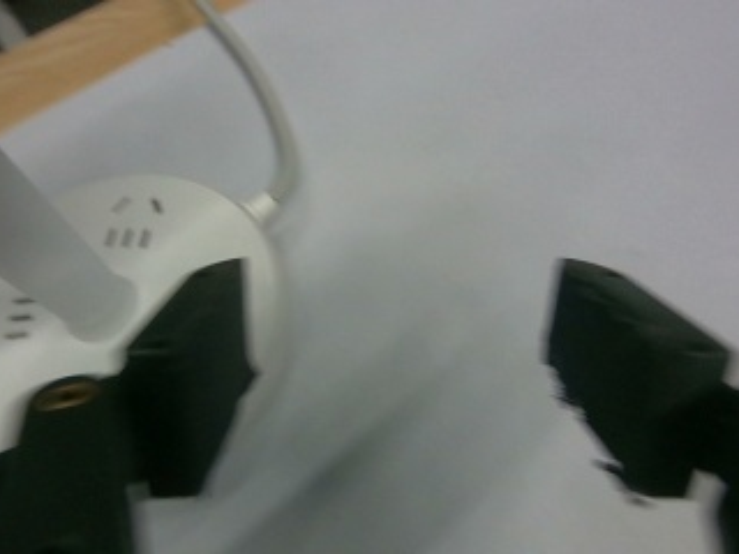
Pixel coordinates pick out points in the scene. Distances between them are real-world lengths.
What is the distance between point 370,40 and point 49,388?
9.91 inches

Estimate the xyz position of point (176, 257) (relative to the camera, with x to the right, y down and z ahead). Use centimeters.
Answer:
(-6.7, -0.7, 17.2)

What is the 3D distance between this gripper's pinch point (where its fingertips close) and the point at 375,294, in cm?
8.3

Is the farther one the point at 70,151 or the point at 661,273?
the point at 70,151

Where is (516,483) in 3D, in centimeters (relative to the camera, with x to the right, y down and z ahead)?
(4.7, 6.7, 16.3)

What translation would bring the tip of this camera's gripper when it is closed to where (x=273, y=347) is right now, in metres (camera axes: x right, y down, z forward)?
(-0.037, 0.015, 0.049)

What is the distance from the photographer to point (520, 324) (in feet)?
0.621

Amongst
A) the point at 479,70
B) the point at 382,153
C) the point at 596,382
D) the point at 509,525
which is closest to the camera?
the point at 596,382

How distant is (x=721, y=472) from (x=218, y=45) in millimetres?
286

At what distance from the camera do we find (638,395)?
7.5 centimetres

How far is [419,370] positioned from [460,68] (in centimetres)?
16.2

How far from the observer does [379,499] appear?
161mm

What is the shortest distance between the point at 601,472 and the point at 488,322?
6.1 cm

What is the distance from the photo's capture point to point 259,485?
6.45 inches

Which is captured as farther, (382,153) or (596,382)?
(382,153)

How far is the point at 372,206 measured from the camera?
21.7cm

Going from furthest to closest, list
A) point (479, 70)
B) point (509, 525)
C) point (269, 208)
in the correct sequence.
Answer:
point (479, 70)
point (269, 208)
point (509, 525)

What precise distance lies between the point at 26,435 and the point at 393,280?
15.1 cm

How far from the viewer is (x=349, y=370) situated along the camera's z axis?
182 millimetres

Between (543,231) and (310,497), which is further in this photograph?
(543,231)

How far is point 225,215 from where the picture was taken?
18.0cm

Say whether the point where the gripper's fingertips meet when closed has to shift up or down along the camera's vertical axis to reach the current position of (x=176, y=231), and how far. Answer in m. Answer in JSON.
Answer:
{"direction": "up", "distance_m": 0.024}

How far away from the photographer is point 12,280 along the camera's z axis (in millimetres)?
125

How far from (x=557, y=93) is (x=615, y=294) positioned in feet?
0.633

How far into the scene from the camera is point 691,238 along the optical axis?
20.5 centimetres

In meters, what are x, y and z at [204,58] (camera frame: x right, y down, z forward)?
(-0.089, -0.118, 0.266)

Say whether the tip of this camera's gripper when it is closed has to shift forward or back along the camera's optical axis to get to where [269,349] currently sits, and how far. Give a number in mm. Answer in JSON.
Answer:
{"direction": "forward", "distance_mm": 46}
